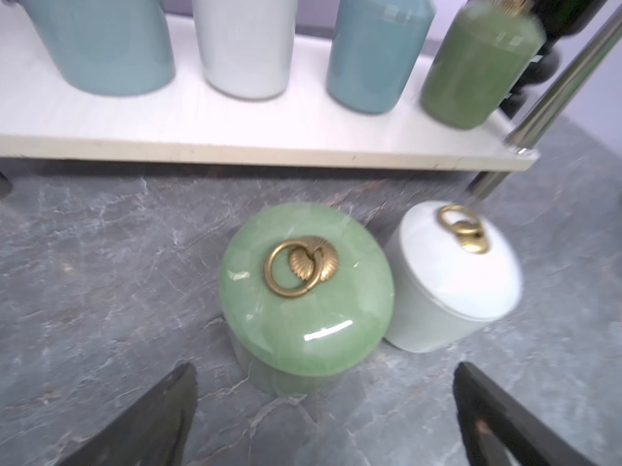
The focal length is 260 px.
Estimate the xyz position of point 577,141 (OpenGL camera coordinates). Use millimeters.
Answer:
(485, 157, -457)

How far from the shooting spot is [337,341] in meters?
0.10

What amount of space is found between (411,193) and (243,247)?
0.766 feet

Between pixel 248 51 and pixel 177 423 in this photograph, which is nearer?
pixel 177 423

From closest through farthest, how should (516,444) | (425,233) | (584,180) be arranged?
(516,444) → (425,233) → (584,180)

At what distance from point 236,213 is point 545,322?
0.955 ft

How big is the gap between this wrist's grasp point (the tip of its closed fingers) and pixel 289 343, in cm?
1.6

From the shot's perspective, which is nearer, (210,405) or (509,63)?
(210,405)

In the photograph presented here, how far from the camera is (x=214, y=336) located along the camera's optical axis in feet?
0.58

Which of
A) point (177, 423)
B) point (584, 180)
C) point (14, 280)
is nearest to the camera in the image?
point (177, 423)

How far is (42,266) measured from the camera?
0.18 m

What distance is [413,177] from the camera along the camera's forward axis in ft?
1.00

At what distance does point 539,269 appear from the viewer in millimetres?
263

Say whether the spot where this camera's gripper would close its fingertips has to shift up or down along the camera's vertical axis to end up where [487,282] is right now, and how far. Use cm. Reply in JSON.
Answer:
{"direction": "up", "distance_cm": 2.5}

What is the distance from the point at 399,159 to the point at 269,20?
0.451ft

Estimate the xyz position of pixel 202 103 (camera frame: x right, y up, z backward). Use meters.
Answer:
(-0.084, 0.095, -0.206)

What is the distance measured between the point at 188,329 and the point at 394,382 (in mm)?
143

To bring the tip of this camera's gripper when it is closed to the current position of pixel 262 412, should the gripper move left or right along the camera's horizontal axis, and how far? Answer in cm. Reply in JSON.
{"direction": "left", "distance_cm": 3.2}

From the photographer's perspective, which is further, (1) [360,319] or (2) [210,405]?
(2) [210,405]

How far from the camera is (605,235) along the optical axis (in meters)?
0.32

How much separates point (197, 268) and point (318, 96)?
0.18m

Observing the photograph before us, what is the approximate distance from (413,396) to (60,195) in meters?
0.30

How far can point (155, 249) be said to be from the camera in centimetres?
20.3

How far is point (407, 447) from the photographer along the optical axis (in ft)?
0.53

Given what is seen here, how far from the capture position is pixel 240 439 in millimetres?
150

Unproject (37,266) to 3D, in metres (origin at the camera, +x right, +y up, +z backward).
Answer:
(-0.183, -0.021, -0.182)

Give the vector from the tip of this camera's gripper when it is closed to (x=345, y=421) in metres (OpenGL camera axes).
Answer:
(0.018, -0.060, -0.067)
